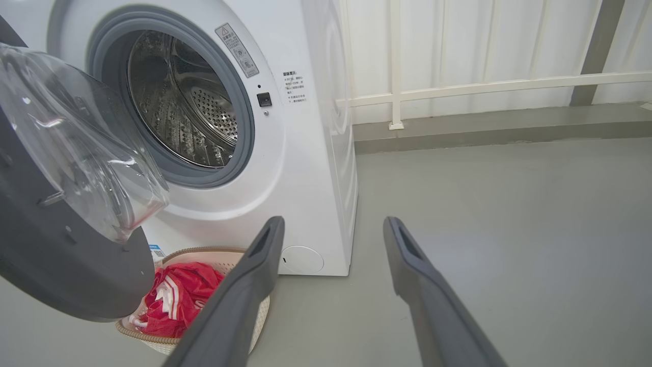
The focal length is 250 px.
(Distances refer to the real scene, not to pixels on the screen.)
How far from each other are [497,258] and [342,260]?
0.37 m

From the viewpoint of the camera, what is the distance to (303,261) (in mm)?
583

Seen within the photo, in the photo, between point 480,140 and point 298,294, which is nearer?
point 298,294

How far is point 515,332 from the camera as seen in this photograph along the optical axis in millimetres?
442

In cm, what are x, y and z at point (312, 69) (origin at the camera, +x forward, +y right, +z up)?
(36.1, -1.9, 16.3)

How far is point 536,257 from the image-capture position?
56.2cm

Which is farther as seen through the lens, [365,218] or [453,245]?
[365,218]

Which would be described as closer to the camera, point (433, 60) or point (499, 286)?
point (499, 286)

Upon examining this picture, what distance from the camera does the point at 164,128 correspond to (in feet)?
1.87

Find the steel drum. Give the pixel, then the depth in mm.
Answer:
[188, 101], 682 mm

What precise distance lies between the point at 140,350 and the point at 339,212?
1.809 feet

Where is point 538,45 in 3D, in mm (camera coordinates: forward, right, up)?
(941, 841, 539)

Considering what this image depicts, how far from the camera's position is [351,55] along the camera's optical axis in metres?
1.08

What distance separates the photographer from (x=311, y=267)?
590 millimetres

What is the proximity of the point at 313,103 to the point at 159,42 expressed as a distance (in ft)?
1.41

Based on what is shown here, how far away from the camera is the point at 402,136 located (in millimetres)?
1114

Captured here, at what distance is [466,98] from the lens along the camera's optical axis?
46.54 inches

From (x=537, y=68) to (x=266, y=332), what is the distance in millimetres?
1359
